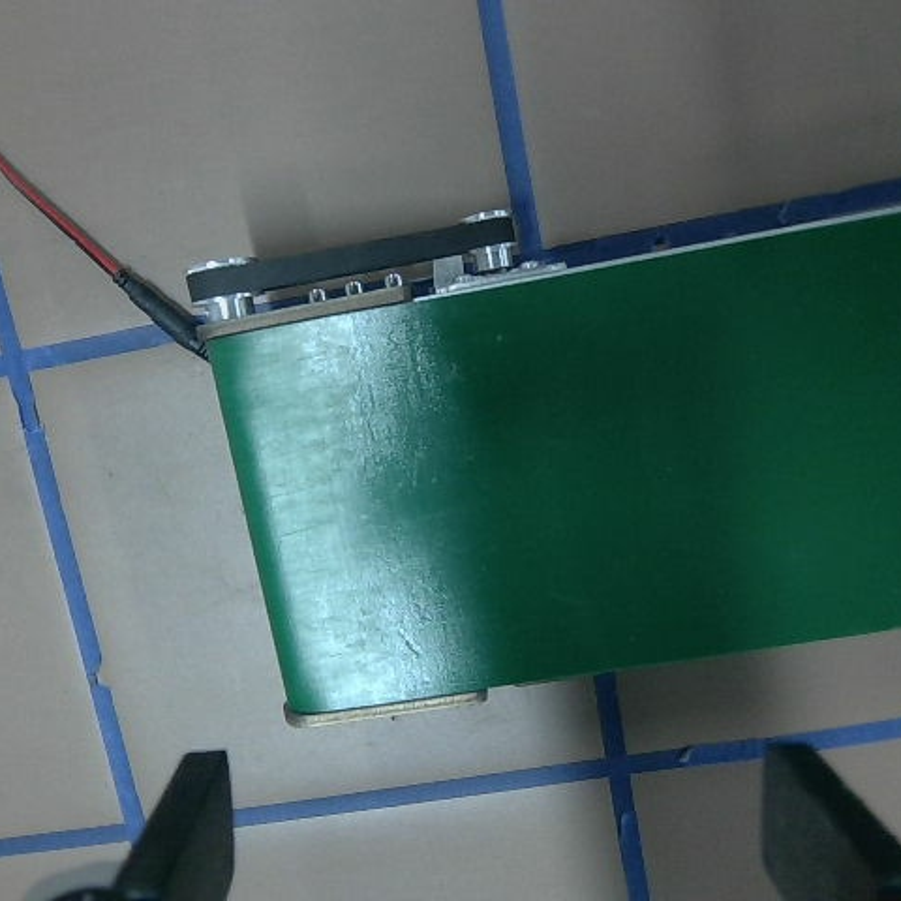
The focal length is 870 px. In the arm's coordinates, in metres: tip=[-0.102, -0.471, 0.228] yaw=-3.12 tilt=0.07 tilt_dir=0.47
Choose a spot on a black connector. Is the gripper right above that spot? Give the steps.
Black connector: at (147, 299)
Going straight down, the gripper lands at: (485, 543)
Error right in the picture ≈ -0.147 m
Error up in the picture ≈ 0.095 m
Picture right, in the arm's axes = (cos(yaw), sin(yaw)) = (cos(-3.12), sin(-3.12)) = (-1.000, -0.022)
Picture up, in the arm's axes = (-sin(yaw), cos(yaw)) = (0.022, -1.000)
Move = error right · picture right + error up · picture up = -0.147 · (-1.000, -0.022) + 0.095 · (0.022, -1.000) = (0.149, -0.092) m
Goal = tip + move = (-0.102, -0.471) + (0.149, -0.092) = (0.047, -0.563) m
Length of the move = √(0.149² + (-0.092)²) = 0.175 m
Lined up (within 0.02 m)? 0.175 ≥ 0.02, so no
